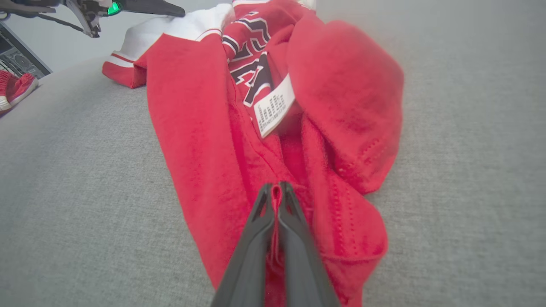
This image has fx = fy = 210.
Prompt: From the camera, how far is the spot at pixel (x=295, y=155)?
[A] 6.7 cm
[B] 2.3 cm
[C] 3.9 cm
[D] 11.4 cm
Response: D

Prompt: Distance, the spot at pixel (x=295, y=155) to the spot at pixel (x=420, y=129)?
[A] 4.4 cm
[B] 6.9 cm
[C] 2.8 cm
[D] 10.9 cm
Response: B

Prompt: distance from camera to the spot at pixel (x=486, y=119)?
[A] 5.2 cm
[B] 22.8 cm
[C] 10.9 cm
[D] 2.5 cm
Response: C

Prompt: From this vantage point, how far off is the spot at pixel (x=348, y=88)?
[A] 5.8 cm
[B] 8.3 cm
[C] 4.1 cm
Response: B

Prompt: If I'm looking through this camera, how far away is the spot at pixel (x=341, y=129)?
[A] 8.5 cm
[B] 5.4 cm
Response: A

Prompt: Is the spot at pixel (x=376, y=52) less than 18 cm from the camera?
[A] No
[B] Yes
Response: B

